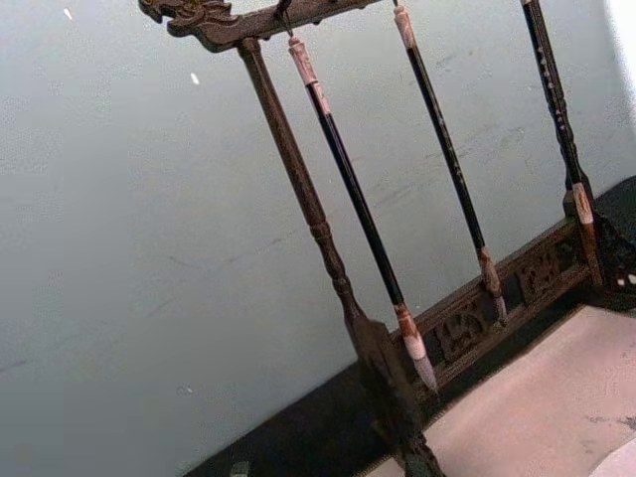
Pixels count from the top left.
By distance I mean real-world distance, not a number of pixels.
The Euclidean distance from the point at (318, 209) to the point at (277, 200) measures 13.6 centimeters.
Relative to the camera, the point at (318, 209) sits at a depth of 27.2 centimeters.
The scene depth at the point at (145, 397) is 38.1 centimeters.
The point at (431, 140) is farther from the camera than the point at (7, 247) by 12.4 centimeters.
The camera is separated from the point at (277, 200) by 40.0 centimeters.
